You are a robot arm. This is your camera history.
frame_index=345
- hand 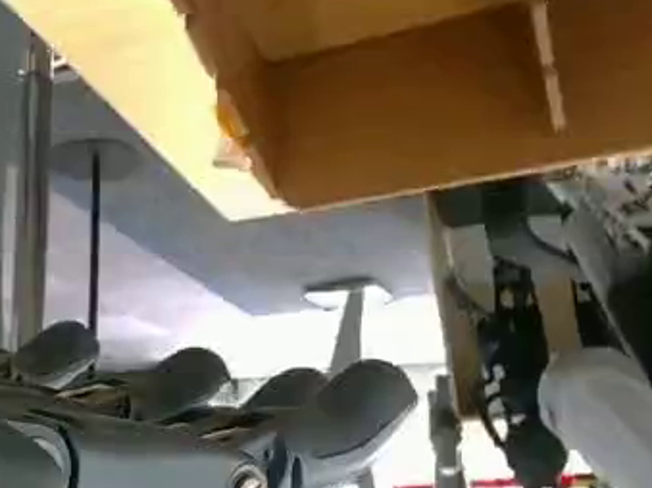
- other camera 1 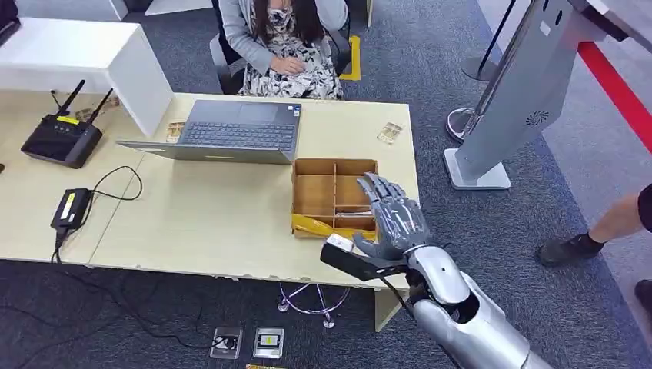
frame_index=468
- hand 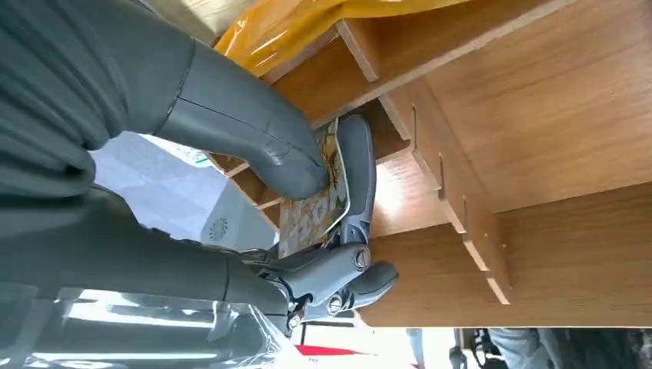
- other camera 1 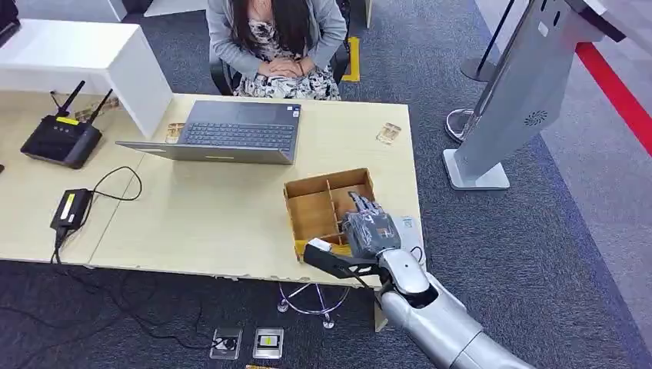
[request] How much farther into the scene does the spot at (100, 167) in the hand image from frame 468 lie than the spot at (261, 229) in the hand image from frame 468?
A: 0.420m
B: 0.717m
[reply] B
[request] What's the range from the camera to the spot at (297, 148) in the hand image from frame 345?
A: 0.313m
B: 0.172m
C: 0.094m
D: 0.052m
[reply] A
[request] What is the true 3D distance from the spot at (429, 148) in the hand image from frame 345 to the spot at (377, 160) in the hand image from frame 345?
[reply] 0.018m.
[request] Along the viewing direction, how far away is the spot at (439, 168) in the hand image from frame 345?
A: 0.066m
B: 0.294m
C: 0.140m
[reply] B
